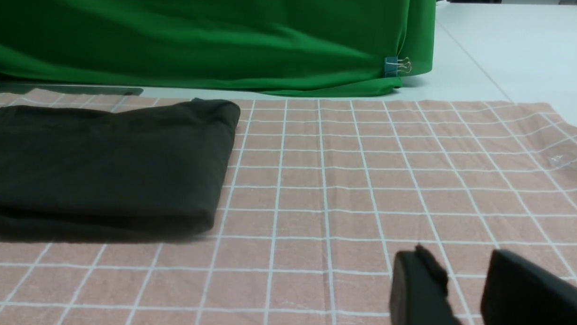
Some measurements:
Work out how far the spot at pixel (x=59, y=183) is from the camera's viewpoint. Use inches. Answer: ~16 in
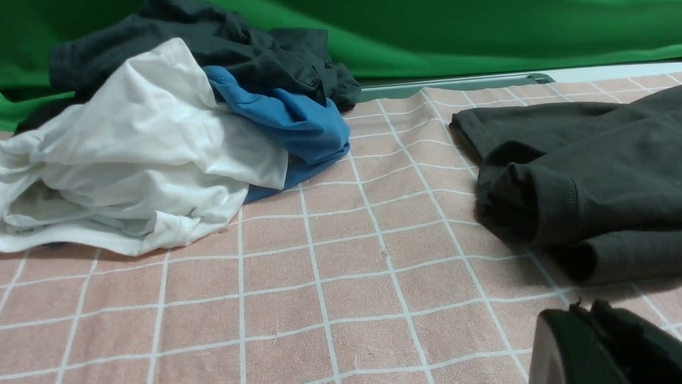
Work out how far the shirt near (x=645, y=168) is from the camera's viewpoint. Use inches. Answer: ~17 in
